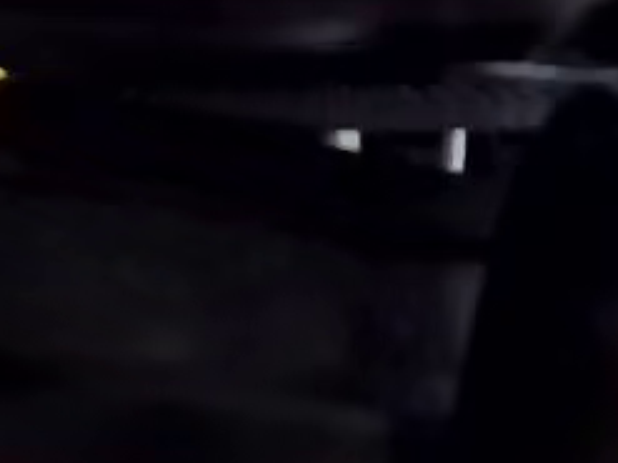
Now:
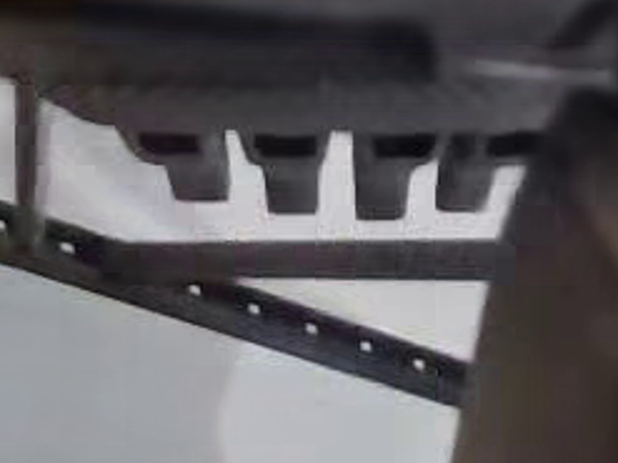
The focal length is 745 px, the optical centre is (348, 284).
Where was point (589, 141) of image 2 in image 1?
on the gripper
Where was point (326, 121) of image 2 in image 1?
on the gripper
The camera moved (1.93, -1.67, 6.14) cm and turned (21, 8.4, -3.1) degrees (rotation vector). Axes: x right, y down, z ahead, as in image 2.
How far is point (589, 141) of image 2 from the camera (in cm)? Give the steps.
In image 1: it moves with the camera, so can't triangulate
Depth by eye ≈ 5.5 cm
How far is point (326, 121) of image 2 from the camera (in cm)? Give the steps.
In image 1: it moves with the camera, so can't triangulate
Depth by eye ≈ 7.1 cm
